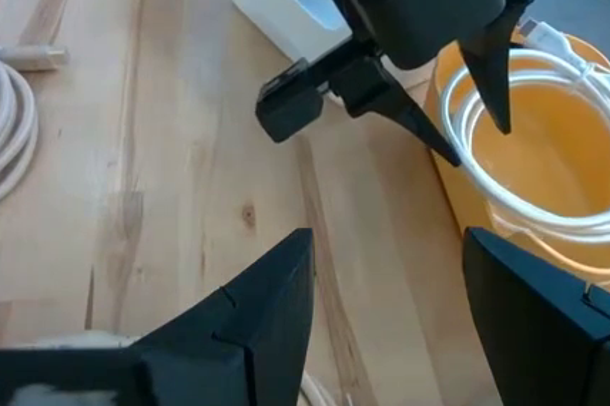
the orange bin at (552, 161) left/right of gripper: Right.
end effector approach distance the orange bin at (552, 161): 26.6 centimeters.
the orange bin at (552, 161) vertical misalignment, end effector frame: Down: 6.6 centimeters.
